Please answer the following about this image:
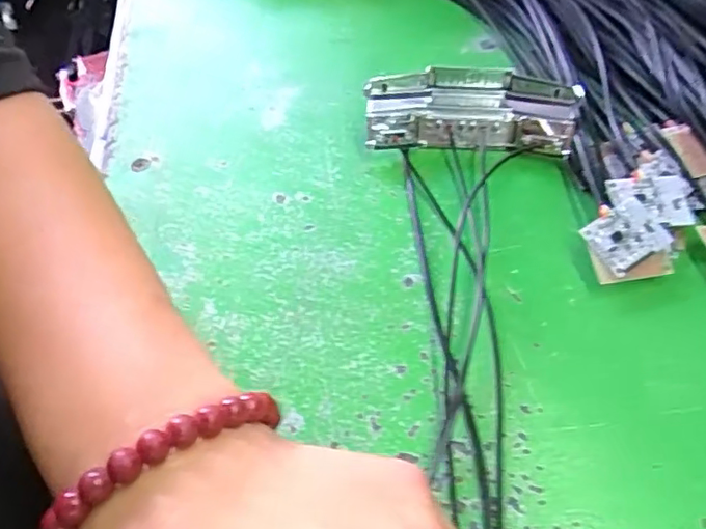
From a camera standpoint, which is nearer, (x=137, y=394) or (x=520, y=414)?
(x=137, y=394)

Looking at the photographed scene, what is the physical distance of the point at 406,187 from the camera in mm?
299

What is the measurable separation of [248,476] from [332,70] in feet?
0.84

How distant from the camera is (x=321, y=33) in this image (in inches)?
14.73

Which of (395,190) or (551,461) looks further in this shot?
(395,190)

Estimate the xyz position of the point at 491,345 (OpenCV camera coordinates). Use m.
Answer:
(0.055, 0.032, 0.247)

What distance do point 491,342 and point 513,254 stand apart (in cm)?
4.6

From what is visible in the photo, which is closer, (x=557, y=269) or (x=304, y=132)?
(x=557, y=269)

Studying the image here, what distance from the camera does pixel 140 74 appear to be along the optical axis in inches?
14.26

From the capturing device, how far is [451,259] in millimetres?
268

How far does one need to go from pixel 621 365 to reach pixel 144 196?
230 millimetres

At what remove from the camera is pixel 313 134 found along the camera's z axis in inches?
12.73

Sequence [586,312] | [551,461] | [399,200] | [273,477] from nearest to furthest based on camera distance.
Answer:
[273,477] < [551,461] < [586,312] < [399,200]

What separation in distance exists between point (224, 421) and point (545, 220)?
0.18m

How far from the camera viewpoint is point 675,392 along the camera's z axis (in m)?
0.23

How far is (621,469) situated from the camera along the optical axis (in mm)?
220

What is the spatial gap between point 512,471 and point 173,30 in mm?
325

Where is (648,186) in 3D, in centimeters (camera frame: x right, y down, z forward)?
(13.0, -3.5, 27.5)

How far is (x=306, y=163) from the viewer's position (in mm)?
310

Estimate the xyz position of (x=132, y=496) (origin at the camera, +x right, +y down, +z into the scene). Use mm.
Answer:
(-52, 55, 147)

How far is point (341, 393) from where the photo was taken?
240mm

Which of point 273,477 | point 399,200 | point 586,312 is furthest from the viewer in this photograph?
point 399,200

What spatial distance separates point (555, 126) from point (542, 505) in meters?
0.17
